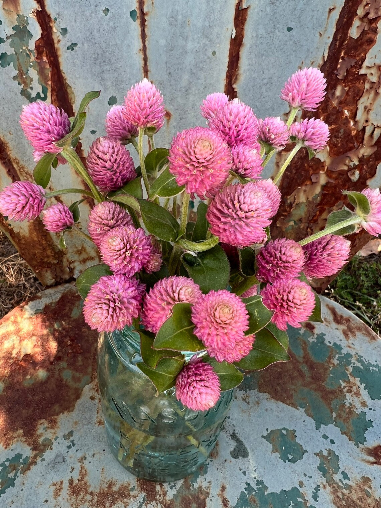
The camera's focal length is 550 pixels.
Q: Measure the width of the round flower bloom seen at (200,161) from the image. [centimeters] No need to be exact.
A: About 4 centimetres.
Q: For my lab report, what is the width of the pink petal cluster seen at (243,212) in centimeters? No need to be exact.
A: About 4 centimetres.
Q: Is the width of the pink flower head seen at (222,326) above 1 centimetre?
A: Yep.
